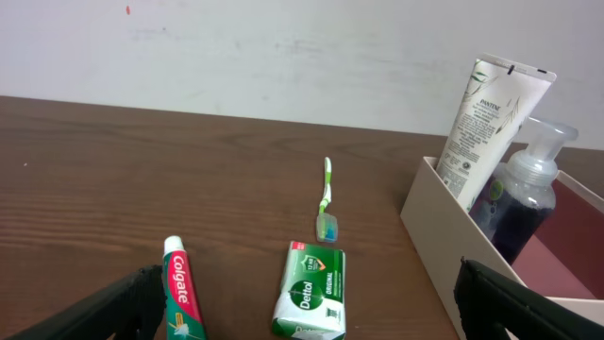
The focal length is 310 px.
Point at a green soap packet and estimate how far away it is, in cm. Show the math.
Position in the image: (309, 317)
Opposite edges: (280, 287), (343, 299)
Apparent size = sqrt((343 - 280)^2 + (299 - 287)^2) = 64 px
Actual size: about 5.3 cm
Depth = focal length * actual size / apparent size = 310 * 5.3 / 64 = 25.7 cm
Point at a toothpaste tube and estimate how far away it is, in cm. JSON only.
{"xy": [183, 313], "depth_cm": 23.6}
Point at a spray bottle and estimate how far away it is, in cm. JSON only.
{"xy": [514, 206], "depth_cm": 29.8}
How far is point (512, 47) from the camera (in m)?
0.578
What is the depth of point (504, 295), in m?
0.073
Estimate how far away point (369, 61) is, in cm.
57.1
